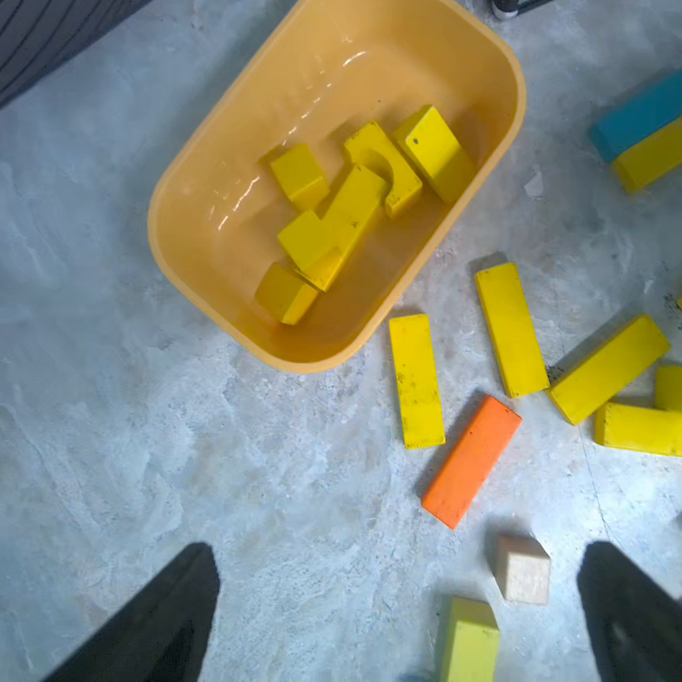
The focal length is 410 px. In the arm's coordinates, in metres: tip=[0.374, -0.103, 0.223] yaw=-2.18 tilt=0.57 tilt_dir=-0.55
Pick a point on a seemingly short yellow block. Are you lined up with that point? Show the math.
Seemingly short yellow block: pixel (422, 421)
Where the gripper would land: (408, 427)
Error right in the picture: about 0.009 m
Error up in the picture: about 0.004 m
Picture right, in the arm's axes = (cos(yaw), sin(yaw)) = (cos(-2.18), sin(-2.18)) = (-0.572, -0.820)
Picture up, in the arm's axes = (-sin(yaw), cos(yaw)) = (0.820, -0.572)
Move = error right * picture right + error up * picture up = 0.009 * (-0.572, -0.820) + 0.004 * (0.820, -0.572) = (-0.002, -0.010) m
Goal = tip + move = (0.374, -0.103) + (-0.002, -0.010) = (0.372, -0.113) m
Length of the move = sqrt((-0.002)^2 + (-0.010)^2) = 0.010 m
Lined up (within 0.02 m)? 0.010 < 0.02, so yes
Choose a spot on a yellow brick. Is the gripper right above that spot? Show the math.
Yellow brick: pixel (592, 383)
Where the gripper would land: (408, 427)
Error right in the picture: about 0.132 m
Error up in the picture: about 0.029 m
Picture right, in the arm's axes = (cos(yaw), sin(yaw)) = (cos(-2.18), sin(-2.18)) = (-0.572, -0.820)
Picture up, in the arm's axes = (-sin(yaw), cos(yaw)) = (0.820, -0.572)
Move = error right * picture right + error up * picture up = 0.132 * (-0.572, -0.820) + 0.029 * (0.820, -0.572) = (-0.052, -0.125) m
Goal = tip + move = (0.374, -0.103) + (-0.052, -0.125) = (0.322, -0.228) m
Length of the move = sqrt((-0.052)^2 + (-0.125)^2) = 0.135 m
Lined up (within 0.02 m)? 0.135 >= 0.02, so no
